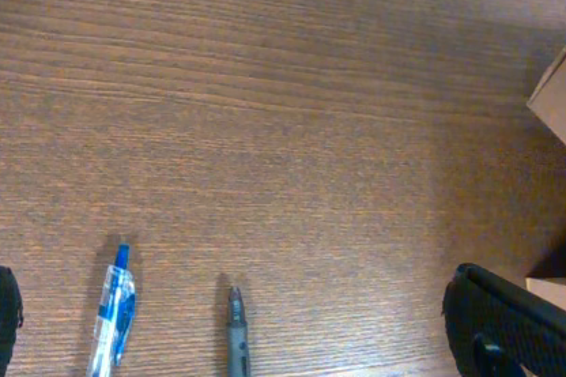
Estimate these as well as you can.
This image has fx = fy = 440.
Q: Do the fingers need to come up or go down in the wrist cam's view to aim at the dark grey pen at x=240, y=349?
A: Down
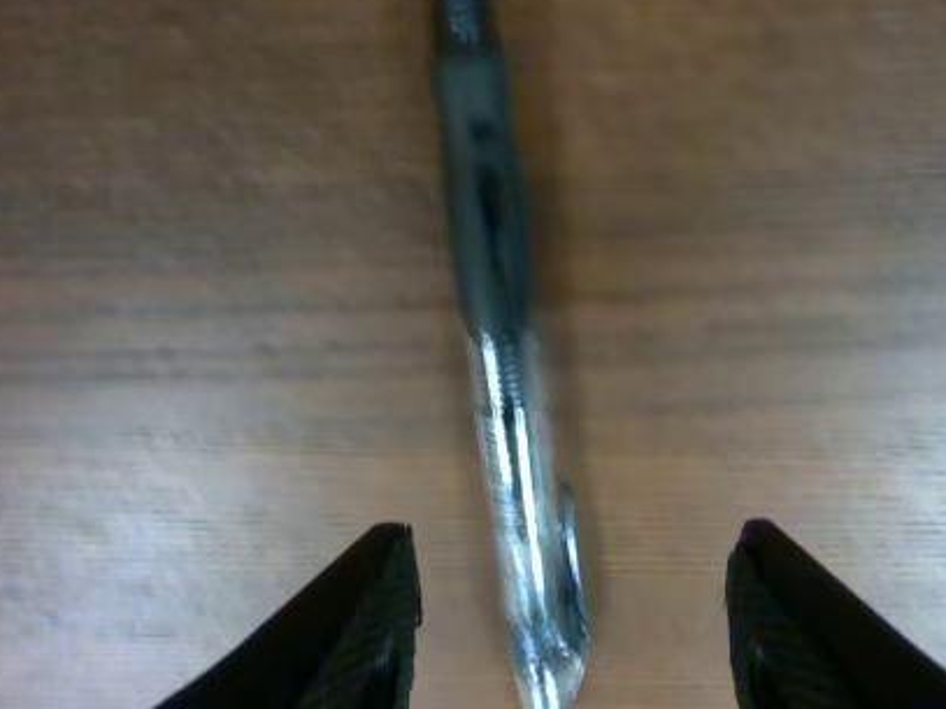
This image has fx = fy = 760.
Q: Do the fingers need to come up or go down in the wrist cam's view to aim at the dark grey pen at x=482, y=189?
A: Up
